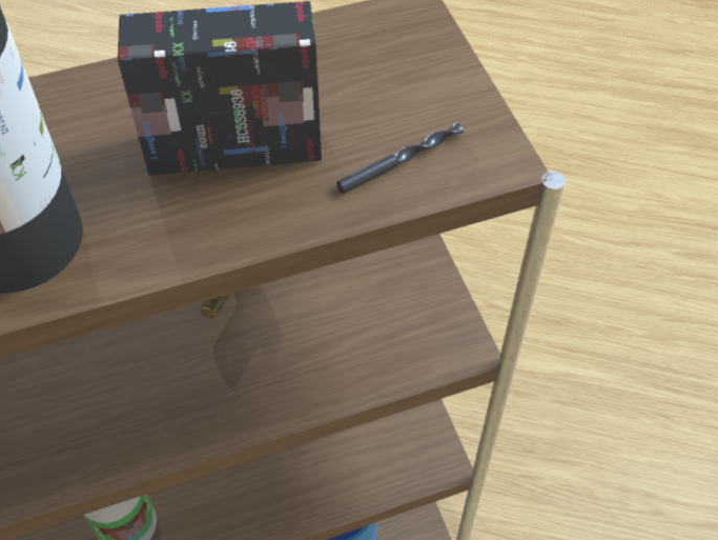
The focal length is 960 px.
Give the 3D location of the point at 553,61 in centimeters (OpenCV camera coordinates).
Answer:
(26.8, -28.7, 131.3)

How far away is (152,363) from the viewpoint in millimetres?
606

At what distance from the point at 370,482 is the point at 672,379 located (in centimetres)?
43.2

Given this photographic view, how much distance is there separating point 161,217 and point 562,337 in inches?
27.37

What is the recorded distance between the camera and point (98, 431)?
57.9 cm

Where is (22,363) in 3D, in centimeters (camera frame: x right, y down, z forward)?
(-21.3, 5.9, 60.6)

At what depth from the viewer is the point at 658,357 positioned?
1041 mm

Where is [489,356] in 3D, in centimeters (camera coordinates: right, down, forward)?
(8.3, 5.5, 60.9)

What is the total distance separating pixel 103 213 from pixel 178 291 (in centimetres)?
5.6

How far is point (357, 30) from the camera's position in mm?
521

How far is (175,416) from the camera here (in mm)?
585

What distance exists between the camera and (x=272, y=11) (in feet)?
1.368

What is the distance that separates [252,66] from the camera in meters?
0.412

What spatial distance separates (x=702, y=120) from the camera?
4.096 feet

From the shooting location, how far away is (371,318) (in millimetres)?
626
